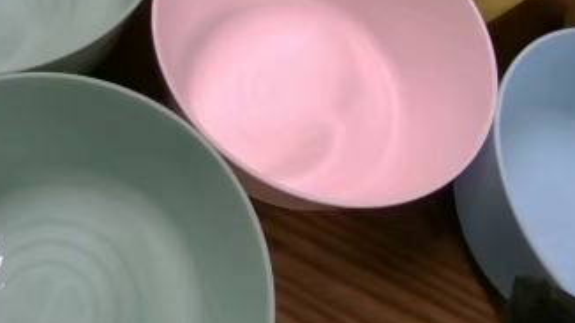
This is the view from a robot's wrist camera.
**Question:** How much further along its pointing direction must the tool tip go to reach the level of the pale green bowl at pixel (34, 186)?
**Answer:** ~8.7 cm

**Question:** The gripper must shift which way to line up with the pale green bowl at pixel (34, 186), left or right?
**Answer:** Left

